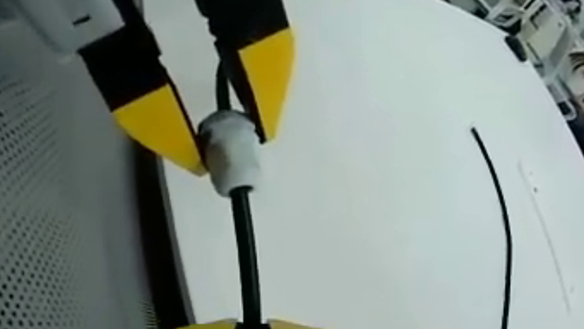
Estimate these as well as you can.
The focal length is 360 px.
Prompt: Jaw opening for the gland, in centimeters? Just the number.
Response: 1.9

